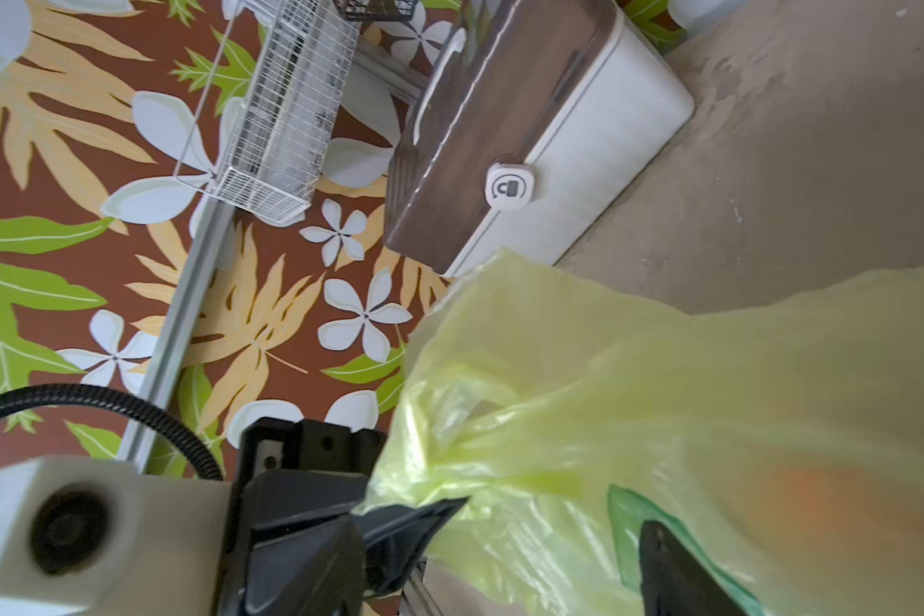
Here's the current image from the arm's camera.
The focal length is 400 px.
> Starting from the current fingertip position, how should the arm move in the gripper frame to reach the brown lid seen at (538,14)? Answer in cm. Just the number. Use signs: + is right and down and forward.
(2.9, -14.6, 32.5)
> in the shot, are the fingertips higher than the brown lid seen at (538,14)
no
